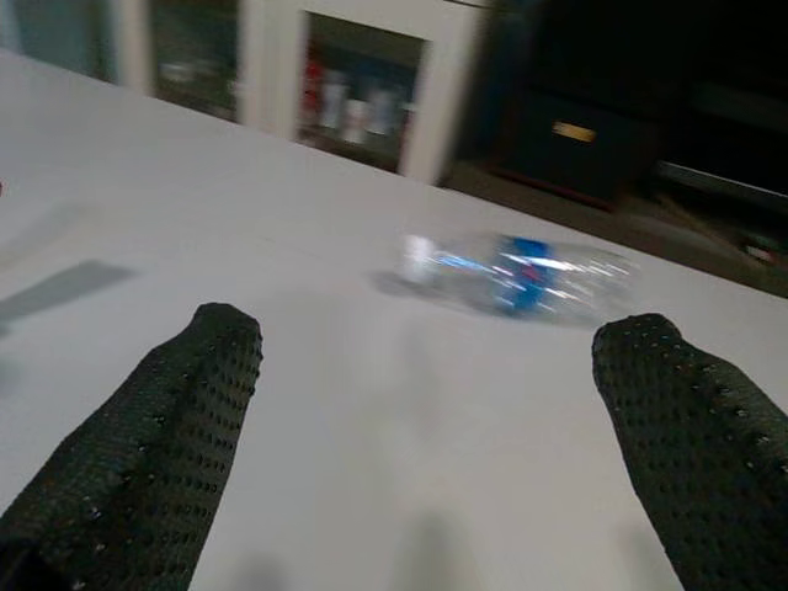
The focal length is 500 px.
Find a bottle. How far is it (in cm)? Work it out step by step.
Location: (507, 276)
Edges: (403, 261), (631, 292)
Apparent span = √((631 - 403)² + (292 - 261)²) = 230 px
Actual span ≈ 16.2 cm
Distance from the camera = focal length × actual span / apparent span = 500 × 16.2 / 230 = 35.2 cm
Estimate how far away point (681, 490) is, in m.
0.074
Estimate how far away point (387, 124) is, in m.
1.004
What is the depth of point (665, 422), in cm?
7.8
